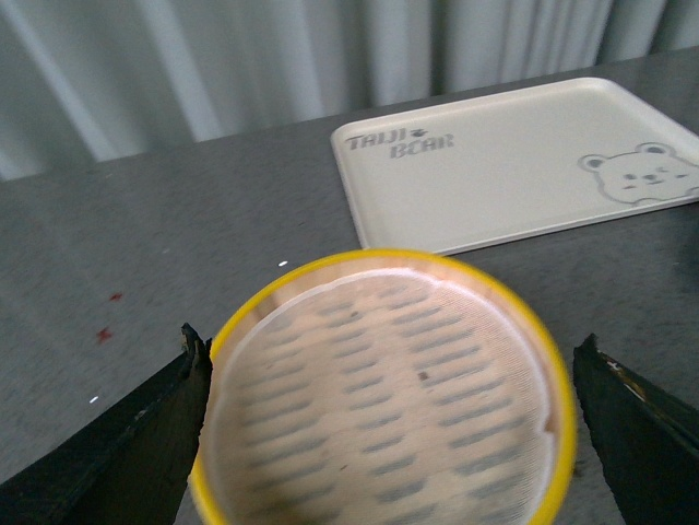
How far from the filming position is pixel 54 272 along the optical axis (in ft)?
1.518

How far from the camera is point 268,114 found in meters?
0.632

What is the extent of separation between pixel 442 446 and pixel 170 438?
0.678ft

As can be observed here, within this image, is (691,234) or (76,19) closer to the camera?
(691,234)

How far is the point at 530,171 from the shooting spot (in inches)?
19.20

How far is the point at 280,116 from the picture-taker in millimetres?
639

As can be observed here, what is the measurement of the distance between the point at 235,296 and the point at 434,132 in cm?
34.3

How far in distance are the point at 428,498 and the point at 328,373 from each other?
10.3 centimetres

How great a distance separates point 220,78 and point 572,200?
0.465 m

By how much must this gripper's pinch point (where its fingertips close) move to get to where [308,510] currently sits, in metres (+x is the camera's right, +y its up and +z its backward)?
(-0.031, -0.109, -0.133)

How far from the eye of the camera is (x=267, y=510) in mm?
228

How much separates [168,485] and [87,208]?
57.0cm

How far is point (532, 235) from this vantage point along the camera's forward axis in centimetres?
41.1

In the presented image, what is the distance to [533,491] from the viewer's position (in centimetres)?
21.5

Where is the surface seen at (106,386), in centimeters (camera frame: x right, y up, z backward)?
(-19.4, -9.4, -34.7)

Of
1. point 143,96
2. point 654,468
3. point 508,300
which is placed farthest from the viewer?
point 143,96

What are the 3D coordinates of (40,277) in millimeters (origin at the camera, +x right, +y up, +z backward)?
(-328, -9, -461)

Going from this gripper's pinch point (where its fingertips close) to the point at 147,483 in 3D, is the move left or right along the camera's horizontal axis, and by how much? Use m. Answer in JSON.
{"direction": "left", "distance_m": 0.044}

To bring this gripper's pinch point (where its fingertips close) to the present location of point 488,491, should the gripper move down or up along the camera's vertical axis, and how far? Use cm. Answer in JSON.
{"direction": "down", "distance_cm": 9.6}

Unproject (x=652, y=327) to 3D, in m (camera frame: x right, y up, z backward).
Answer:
(0.233, -0.045, -0.332)

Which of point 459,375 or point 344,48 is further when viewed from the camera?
point 344,48

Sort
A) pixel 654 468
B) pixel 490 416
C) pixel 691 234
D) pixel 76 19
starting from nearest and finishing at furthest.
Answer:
pixel 654 468
pixel 490 416
pixel 691 234
pixel 76 19

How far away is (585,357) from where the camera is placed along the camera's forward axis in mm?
96

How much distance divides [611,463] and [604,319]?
0.295 meters

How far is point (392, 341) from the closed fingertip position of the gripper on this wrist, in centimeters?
21.7

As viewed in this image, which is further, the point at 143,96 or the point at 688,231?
the point at 143,96

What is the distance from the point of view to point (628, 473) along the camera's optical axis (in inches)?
3.26
